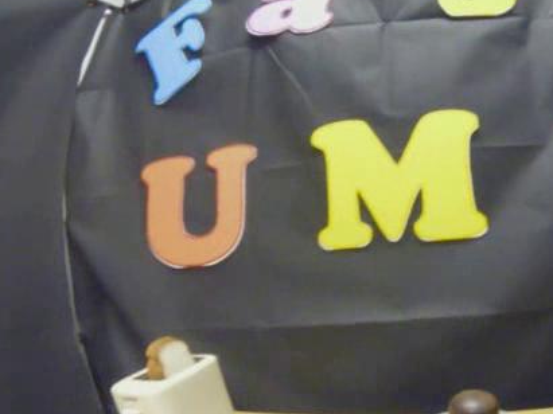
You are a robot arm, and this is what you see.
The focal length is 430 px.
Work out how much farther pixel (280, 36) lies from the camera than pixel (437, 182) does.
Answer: 0.19 metres
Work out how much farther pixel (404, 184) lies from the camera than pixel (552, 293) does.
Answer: 0.16 metres
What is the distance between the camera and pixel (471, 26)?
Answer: 0.84 metres
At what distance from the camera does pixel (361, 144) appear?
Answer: 0.88 metres
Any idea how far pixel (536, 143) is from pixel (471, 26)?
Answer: 0.36 metres
